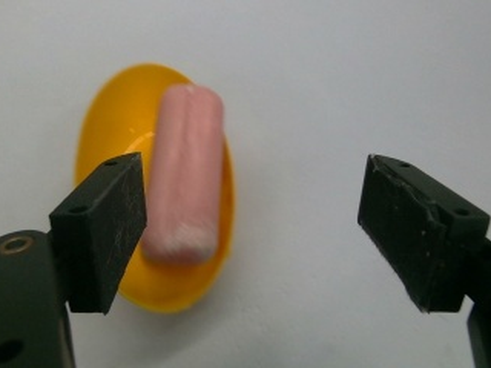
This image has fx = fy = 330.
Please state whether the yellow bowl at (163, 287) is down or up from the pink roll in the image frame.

down

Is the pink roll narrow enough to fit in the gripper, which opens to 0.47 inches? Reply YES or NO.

NO

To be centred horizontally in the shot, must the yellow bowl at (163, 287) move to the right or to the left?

right

